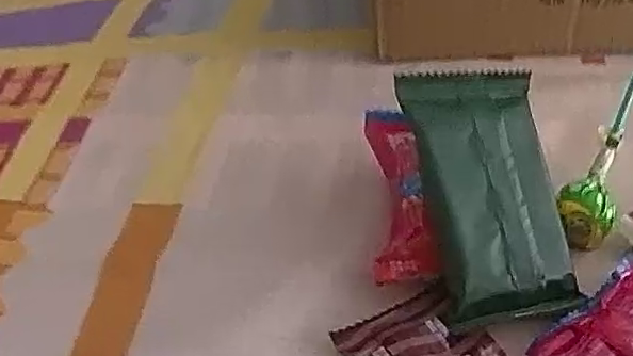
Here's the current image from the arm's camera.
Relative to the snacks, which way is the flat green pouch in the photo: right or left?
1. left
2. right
1
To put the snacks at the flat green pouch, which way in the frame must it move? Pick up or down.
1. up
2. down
1
